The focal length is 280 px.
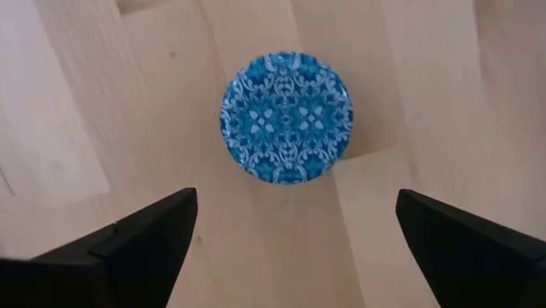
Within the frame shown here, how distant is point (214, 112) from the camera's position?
0.553 ft

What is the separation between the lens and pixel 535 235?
0.17 metres

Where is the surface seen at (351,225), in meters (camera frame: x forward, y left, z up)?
(0.179, -0.049, -0.045)

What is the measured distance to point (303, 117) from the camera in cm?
12.7

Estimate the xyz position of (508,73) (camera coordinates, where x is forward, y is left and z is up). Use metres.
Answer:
(0.155, -0.130, 0.044)

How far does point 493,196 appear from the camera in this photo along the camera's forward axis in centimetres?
16.9

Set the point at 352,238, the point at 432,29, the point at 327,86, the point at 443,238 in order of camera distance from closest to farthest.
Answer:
the point at 443,238 < the point at 327,86 < the point at 432,29 < the point at 352,238

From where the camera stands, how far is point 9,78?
171mm

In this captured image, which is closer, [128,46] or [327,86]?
[327,86]

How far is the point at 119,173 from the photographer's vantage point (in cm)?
18.0

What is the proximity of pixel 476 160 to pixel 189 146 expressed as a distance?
0.17m

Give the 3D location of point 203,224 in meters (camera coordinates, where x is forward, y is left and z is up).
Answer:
(0.184, 0.045, -0.045)

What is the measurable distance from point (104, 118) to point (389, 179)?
0.579ft

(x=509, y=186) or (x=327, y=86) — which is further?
(x=509, y=186)

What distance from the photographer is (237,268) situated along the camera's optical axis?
19.0 centimetres

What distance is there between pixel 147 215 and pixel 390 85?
14.0cm

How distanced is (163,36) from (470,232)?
168 mm

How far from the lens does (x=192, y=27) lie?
159 mm

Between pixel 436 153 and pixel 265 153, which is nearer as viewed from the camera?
pixel 265 153

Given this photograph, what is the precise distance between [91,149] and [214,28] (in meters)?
0.11

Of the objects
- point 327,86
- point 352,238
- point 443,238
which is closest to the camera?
point 443,238

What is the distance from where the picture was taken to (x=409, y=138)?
0.17 meters

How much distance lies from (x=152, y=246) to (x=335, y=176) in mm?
120
